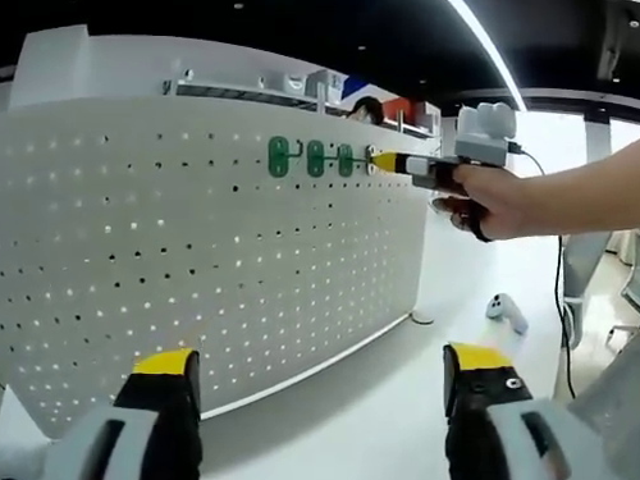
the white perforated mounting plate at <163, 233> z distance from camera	0.218m
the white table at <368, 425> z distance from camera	0.285m
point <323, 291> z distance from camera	0.367m
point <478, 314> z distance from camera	0.539m
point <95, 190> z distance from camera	0.167m
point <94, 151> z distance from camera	0.158m
